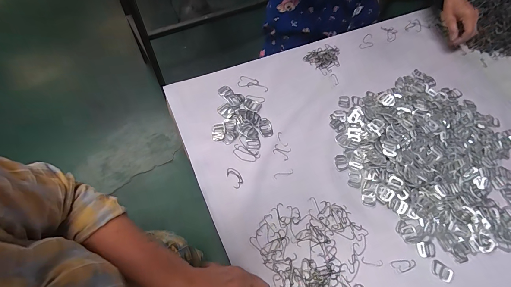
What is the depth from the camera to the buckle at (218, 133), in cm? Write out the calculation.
Edges: (218, 123), (218, 141)
True size across the view ≈ 3.8 cm
Size in the image = 141 - 123 = 18 px
Focal length ≈ 260 px
Distance from the camera = focal length × true size / size in the image = 260 × 3.8 / 18 = 54.9 cm
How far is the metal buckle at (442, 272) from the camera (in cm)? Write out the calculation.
Edges: (431, 264), (452, 278)
True size across the view ≈ 4.4 cm
Size in the image = √((452 - 431)² + (278 - 264)²) = 25 px
Distance from the camera = focal length × true size / size in the image = 260 × 4.4 / 25 = 45.8 cm
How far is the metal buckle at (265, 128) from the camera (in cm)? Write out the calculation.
Edges: (262, 118), (268, 137)
True size across the view ≈ 4.3 cm
Size in the image = √((268 - 262)² + (137 - 118)²) = 20 px
Distance from the camera = focal length × true size / size in the image = 260 × 4.3 / 20 = 55.9 cm
